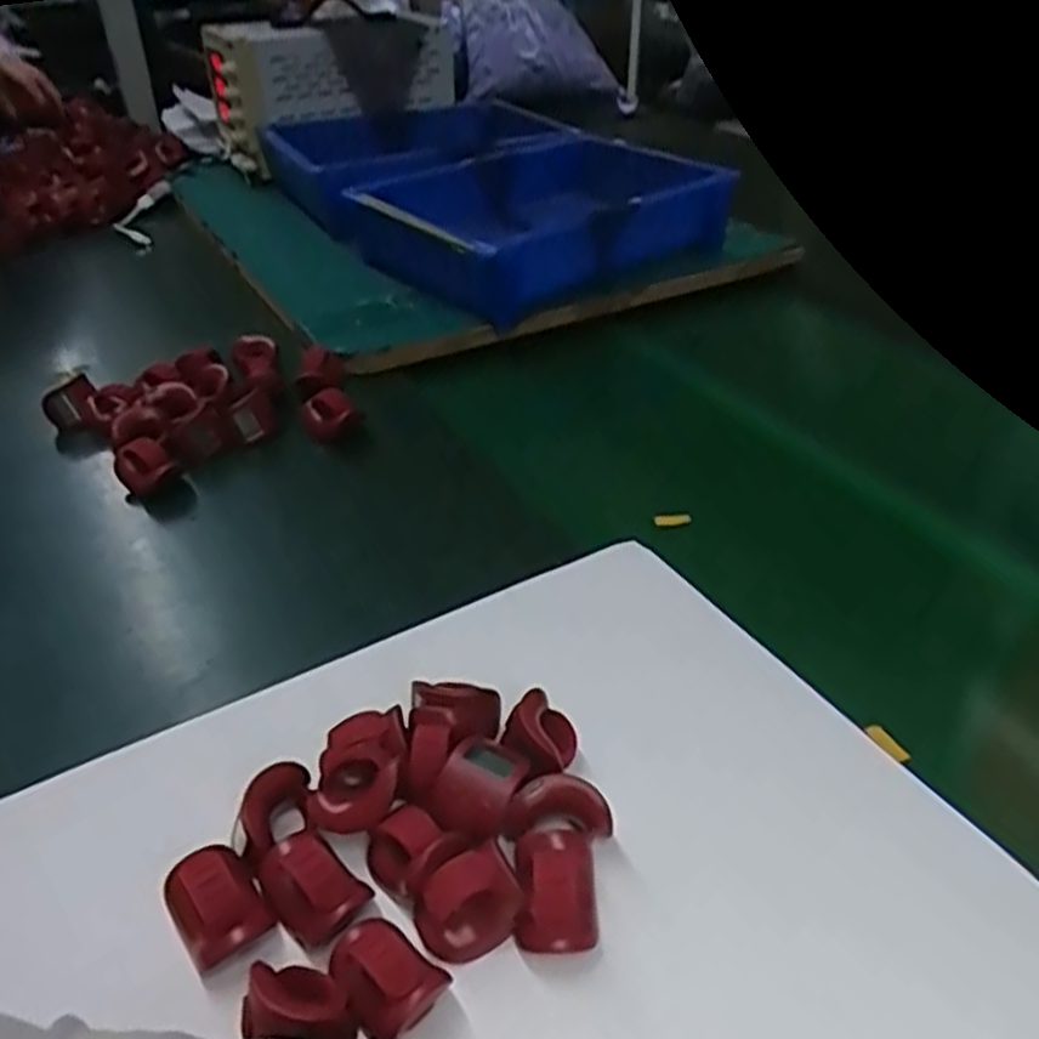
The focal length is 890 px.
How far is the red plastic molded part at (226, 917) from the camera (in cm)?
32.4
